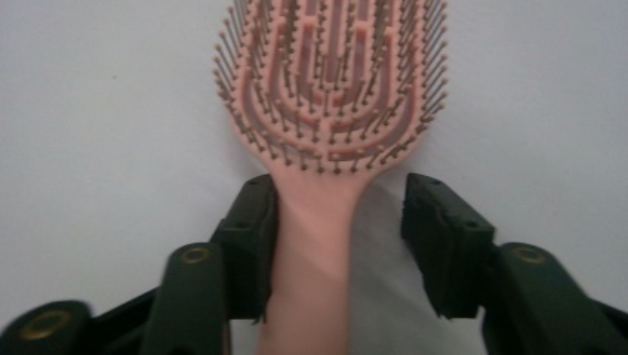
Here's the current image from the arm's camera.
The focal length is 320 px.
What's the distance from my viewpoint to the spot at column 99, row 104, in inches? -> It's roughly 4.8 in from the lens.
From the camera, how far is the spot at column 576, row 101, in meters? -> It's roughly 0.122 m from the lens.
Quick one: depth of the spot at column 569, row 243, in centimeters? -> That's 10.9 cm.
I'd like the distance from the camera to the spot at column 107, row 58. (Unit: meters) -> Estimated at 0.127 m.
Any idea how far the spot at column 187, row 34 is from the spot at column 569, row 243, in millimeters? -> Somewhere around 161 mm.
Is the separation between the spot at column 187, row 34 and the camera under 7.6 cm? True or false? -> False.
